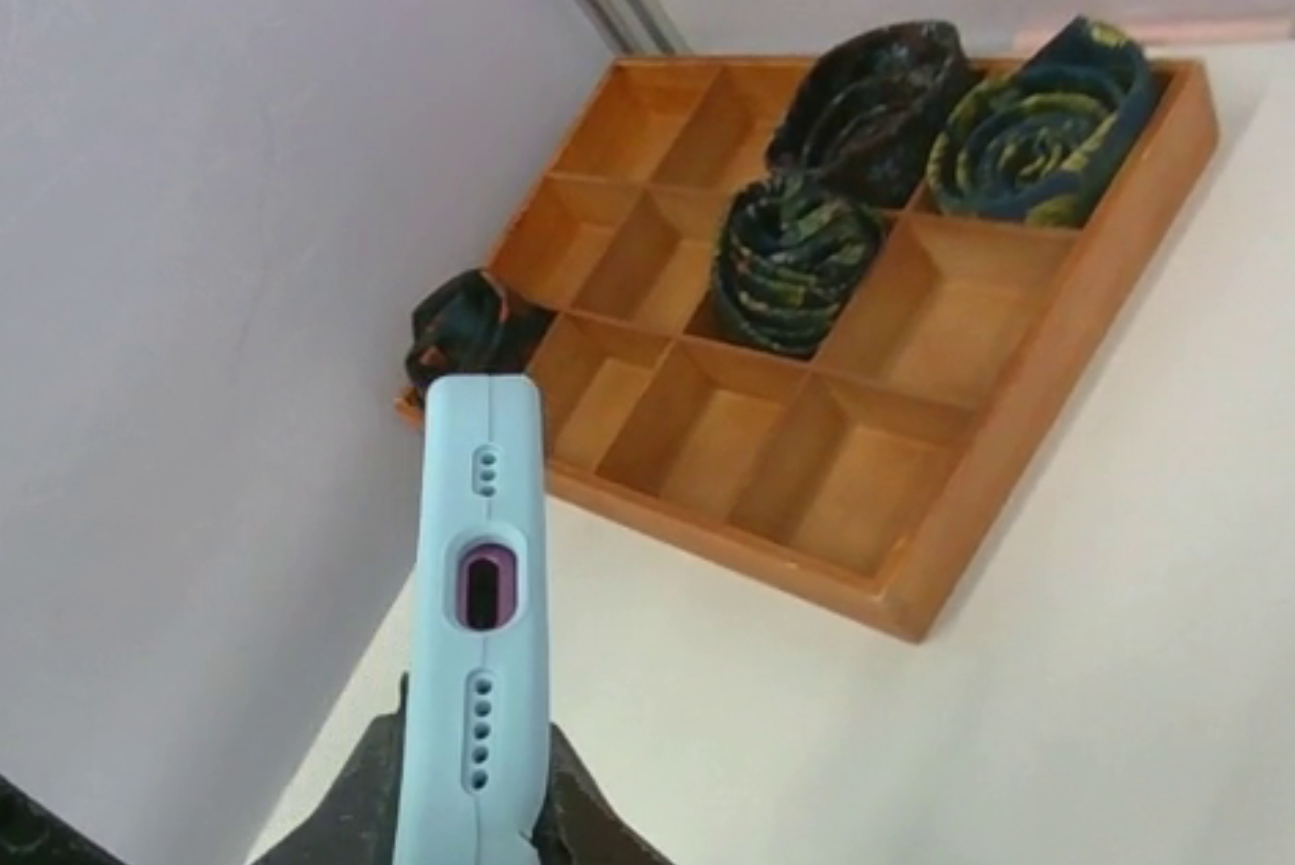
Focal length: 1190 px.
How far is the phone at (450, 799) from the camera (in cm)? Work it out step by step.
True span ≈ 1.2 cm
Edge pixels: (401, 798), (541, 801)
Apparent span = √((541 − 401)² + (801 − 798)²) = 140 px
Depth = focal length × true span / apparent span = 1190 × 1.2 / 140 = 10.2 cm
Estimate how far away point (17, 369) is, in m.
0.586
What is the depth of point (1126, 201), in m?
0.478
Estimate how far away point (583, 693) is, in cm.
59.5
